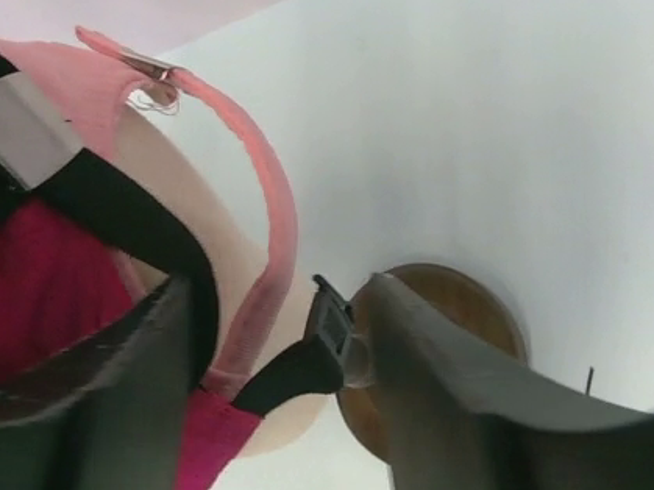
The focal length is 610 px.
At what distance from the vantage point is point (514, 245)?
46.7cm

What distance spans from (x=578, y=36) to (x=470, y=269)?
0.20 metres

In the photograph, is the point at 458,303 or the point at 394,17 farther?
the point at 394,17

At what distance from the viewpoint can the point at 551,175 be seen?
1.512 feet

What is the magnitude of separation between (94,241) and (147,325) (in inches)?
2.15

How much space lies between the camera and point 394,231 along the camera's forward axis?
0.53 meters

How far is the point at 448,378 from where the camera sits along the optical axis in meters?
0.09

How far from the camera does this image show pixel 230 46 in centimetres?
69.0

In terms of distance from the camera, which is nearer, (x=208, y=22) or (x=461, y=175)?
(x=461, y=175)

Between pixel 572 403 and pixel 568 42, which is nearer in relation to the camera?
pixel 572 403

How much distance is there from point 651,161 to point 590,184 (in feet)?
0.13

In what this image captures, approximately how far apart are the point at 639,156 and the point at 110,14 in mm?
572

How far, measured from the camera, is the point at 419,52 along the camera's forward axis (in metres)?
0.55

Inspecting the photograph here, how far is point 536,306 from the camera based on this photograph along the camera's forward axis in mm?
450

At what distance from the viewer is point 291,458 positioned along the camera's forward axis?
541mm

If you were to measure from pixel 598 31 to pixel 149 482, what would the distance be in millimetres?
472

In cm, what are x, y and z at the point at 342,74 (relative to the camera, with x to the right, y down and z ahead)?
(1.5, -16.7, 59.0)

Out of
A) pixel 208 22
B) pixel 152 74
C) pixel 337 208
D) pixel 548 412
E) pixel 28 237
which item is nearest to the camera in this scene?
pixel 548 412

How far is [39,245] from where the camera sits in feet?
0.47

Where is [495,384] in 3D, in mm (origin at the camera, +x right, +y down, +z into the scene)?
(22, 18, 82)

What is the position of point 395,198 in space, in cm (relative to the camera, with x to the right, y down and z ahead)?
(5.8, -4.0, 53.1)

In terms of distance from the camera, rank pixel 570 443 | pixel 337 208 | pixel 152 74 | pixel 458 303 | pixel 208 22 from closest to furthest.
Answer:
pixel 570 443 → pixel 152 74 → pixel 458 303 → pixel 337 208 → pixel 208 22

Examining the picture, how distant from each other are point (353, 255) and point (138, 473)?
0.46m
